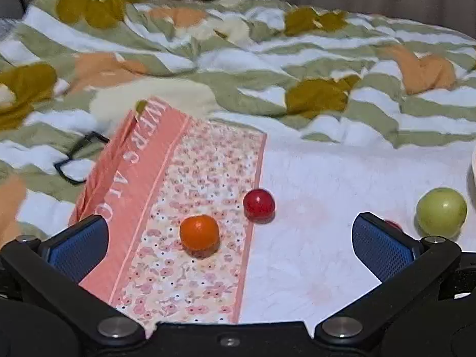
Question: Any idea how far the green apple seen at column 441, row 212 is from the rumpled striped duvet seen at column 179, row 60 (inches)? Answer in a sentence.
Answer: It comes to 32 inches.

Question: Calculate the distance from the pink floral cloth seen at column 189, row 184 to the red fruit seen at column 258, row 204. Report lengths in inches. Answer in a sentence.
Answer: My estimate is 4 inches.

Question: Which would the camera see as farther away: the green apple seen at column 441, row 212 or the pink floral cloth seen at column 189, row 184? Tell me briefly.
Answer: The pink floral cloth.

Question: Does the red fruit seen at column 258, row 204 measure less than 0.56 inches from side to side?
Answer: no

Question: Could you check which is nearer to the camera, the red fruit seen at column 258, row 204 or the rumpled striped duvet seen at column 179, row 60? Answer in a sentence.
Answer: That's the red fruit.

